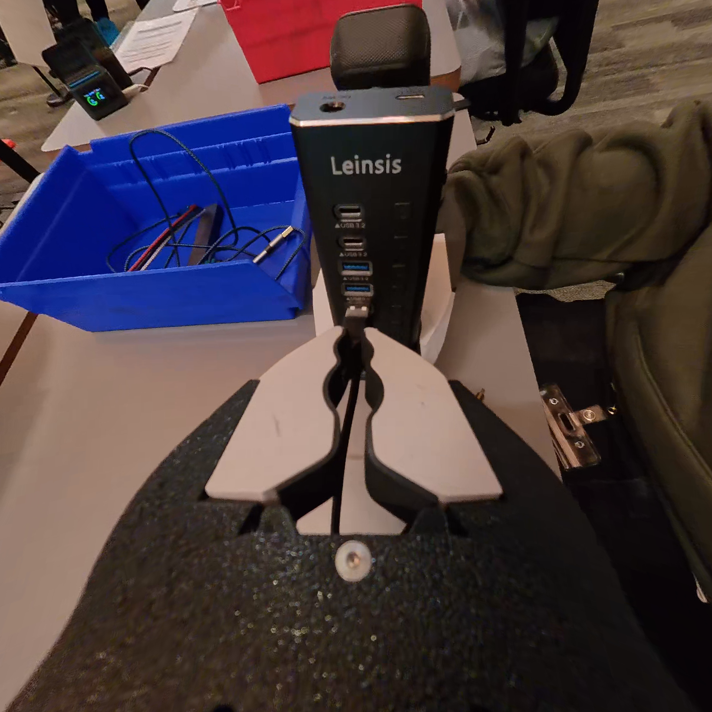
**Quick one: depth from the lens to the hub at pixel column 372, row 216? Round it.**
11 centimeters

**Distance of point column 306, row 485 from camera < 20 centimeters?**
yep

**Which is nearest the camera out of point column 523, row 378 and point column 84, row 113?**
point column 523, row 378

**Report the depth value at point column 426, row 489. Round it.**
6 centimeters

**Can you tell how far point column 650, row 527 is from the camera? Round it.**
22 centimeters

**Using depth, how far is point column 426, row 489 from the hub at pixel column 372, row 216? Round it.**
9 centimeters

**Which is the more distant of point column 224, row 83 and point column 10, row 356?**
point column 224, row 83

